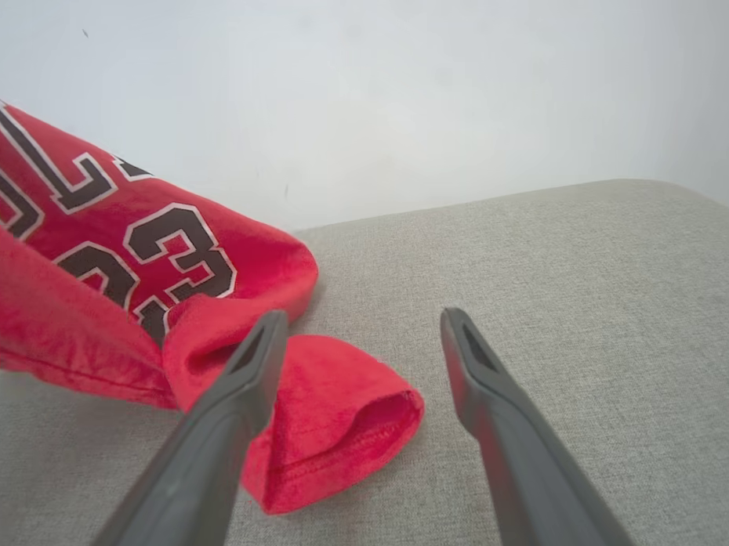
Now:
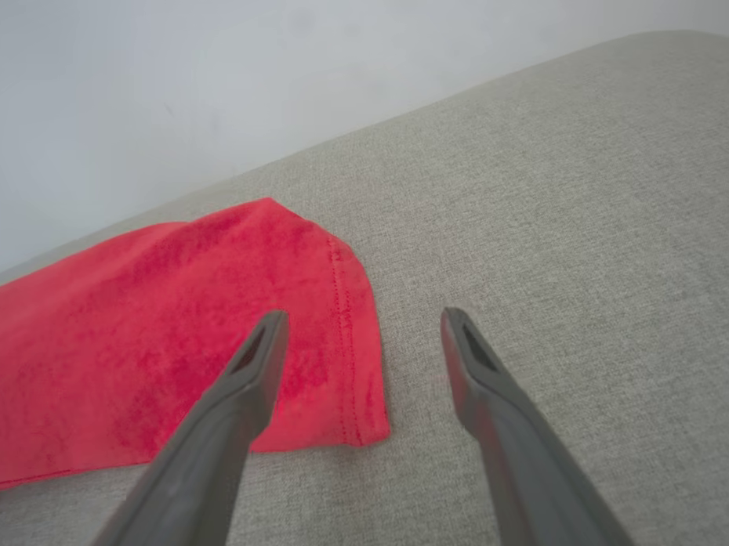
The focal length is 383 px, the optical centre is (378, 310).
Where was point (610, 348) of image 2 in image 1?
[572, 359]
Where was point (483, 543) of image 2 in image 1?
[475, 457]
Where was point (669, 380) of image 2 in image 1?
[609, 380]
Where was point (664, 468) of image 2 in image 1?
[600, 427]
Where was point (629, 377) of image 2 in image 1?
[583, 375]
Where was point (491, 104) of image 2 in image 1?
[509, 209]
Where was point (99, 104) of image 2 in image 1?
[203, 158]
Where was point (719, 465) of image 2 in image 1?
[636, 429]
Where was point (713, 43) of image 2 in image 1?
[677, 192]
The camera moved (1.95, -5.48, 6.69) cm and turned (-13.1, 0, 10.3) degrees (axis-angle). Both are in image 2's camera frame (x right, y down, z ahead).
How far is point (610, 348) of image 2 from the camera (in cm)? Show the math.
Same point in image 1: (572, 359)
Lens distortion: small
Corrected for the turn = (572, 359) rotated by (13.1, 0, -10.3) degrees = (571, 236)
Shift in y = 236 - 348 = -112 px
Pixels from centre = 236 - 310 = -74 px
Depth = (focal length * move down - pixels from centre * move ahead) / shift = (383 * (-5.48) - (-74) * 6.69) / (-112) = (-2098.84 - (-495.06)) / (-112) = -1603.78 / (-112) = 14.3 cm
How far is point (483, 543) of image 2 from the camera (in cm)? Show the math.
Same point in image 1: (475, 457)
Lens distortion: small
Corrected for the turn = (475, 457) rotated by (13.1, 0, -10.3) degrees = (486, 345)
Shift in y = 345 - 543 = -198 px
Pixels from centre = 345 - 310 = 35 px
Depth = (focal length * move down - pixels from centre * move ahead) / shift = (383 * (-5.48) - 35 * 6.69) / (-198) = (-2098.84 - 234.15) / (-198) = -2332.99 / (-198) = 11.8 cm
